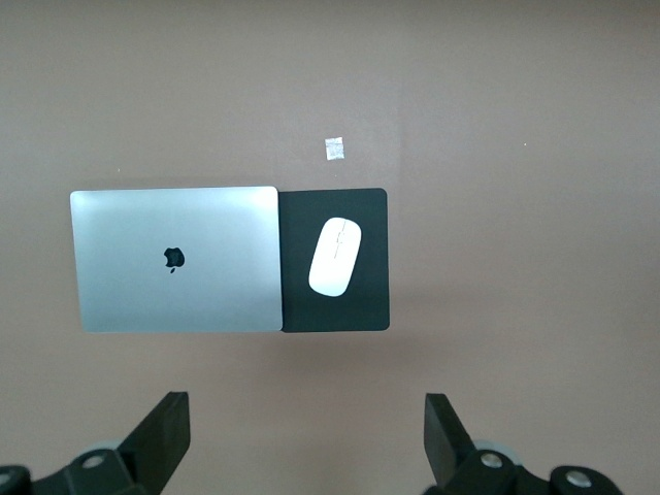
The straight-line distance between the gripper tips and the white mouse is 41.5 cm.
